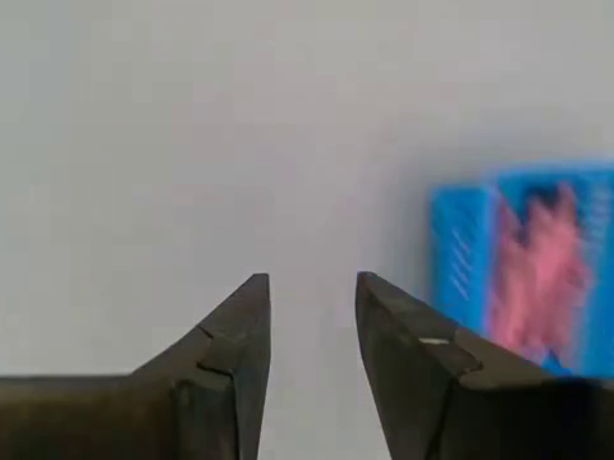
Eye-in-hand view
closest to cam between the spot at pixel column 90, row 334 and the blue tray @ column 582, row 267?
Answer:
the spot at pixel column 90, row 334
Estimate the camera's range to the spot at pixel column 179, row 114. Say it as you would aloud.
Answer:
eighteen centimetres
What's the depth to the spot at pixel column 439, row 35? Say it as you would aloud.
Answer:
twenty centimetres
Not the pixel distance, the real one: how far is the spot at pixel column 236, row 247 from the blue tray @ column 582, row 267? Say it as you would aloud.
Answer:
eighteen centimetres
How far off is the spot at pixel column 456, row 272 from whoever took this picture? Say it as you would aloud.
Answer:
twenty centimetres
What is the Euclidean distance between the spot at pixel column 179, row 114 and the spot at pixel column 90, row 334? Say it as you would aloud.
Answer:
eleven centimetres
